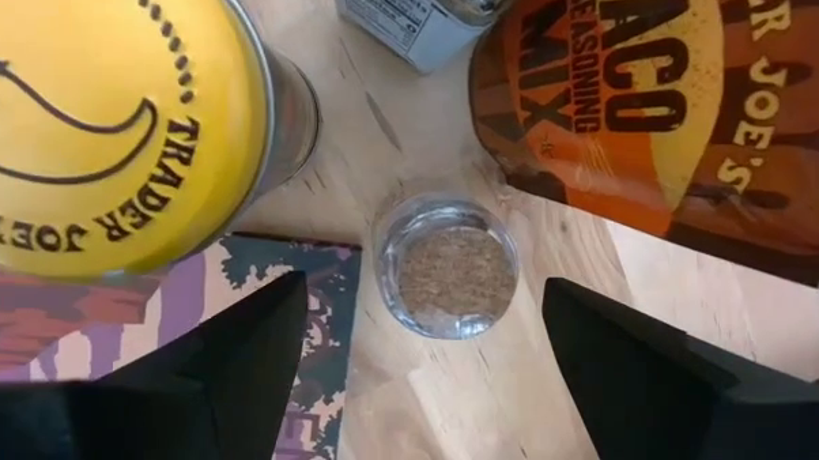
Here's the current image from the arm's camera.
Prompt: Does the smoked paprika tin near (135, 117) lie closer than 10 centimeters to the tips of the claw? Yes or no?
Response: yes

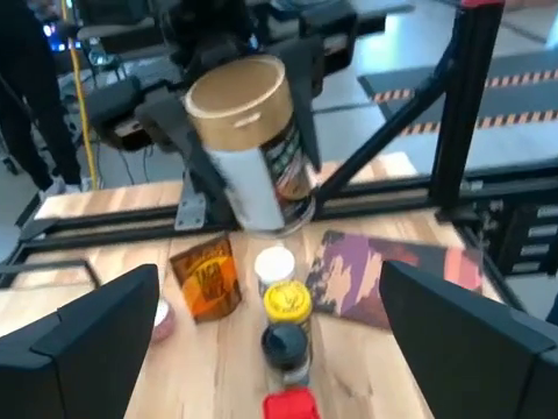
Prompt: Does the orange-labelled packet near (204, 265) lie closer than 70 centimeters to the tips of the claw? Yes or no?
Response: yes

